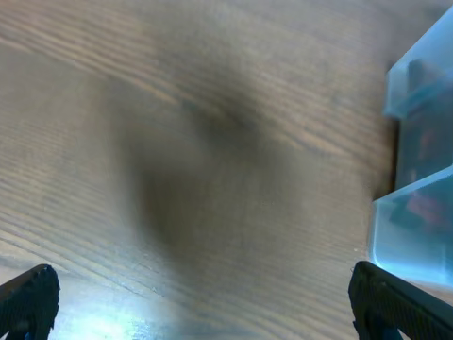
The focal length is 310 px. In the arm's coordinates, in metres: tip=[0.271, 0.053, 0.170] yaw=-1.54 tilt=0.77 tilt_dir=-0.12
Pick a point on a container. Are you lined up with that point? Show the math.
Container: pixel (433, 237)
Where the gripper would land, going straight down: (165, 269)
Gap right in the image ≈ 0.206 m
Gap up in the image ≈ 0.026 m
Image right, in the arm's axes = (cos(yaw), sin(yaw)) = (cos(-1.54), sin(-1.54)) = (0.031, -1.000)
Image up, in the arm's axes = (-sin(yaw), cos(yaw)) = (1.000, 0.031)
Move = gap right × image right + gap up × image up = 0.206 × (0.031, -1.000) + 0.026 × (1.000, 0.031) = (0.032, -0.205) m
New position = tip + move = (0.271, 0.053) + (0.032, -0.205) = (0.303, -0.152) m
Length of the move = √(0.032² + (-0.205)²) = 0.207 m
Lined up (within 0.02 m)? 0.207 ≥ 0.02, so no
